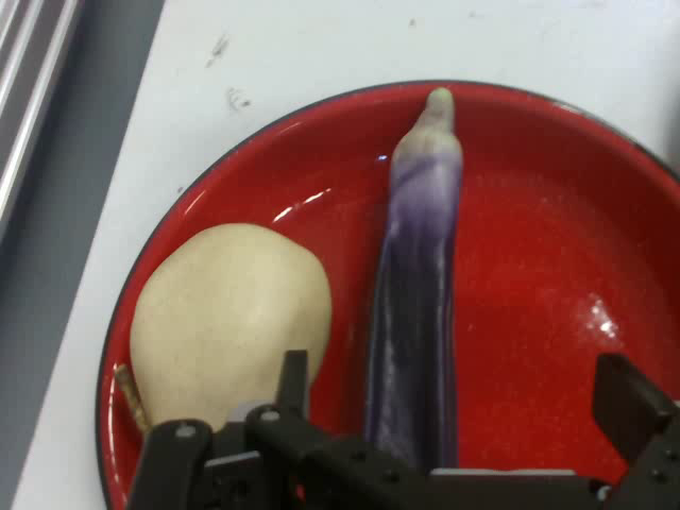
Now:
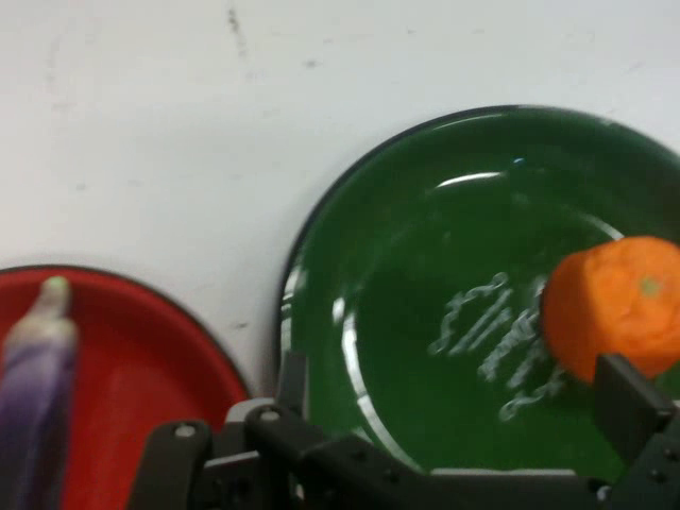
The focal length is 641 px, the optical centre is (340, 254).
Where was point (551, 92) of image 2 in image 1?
out of view
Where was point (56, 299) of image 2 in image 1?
[445, 111]
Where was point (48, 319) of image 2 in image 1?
[441, 131]
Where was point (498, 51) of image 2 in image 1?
out of view
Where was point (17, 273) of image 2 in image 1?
[391, 89]
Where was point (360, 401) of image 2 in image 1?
out of view
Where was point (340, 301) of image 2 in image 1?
out of view
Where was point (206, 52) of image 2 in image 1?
out of view
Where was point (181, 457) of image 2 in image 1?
on the gripper
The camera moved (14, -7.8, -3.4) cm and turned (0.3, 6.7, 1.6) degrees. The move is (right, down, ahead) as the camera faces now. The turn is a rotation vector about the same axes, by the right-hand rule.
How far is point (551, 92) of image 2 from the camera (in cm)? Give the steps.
Same point in image 1: out of view, so can't triangulate
Depth ≈ 35.8 cm
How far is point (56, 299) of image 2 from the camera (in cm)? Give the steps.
Same point in image 1: (445, 111)
Lens distortion: small
Corrected for the turn = (445, 111) rotated by (-0.3, -6.7, -1.6) degrees = (365, 114)
Disparity in x = 365 - 56 = 309 px
Pixels from centre = 365 - 340 = 25 px
Depth = (focal length · move right - pixels from centre · move ahead) / disparity = (641 · 14 - 25 · (-3.4)) / 309 = (8974 - (-85)) / 309 = 9059 / 309 = 29.3 cm
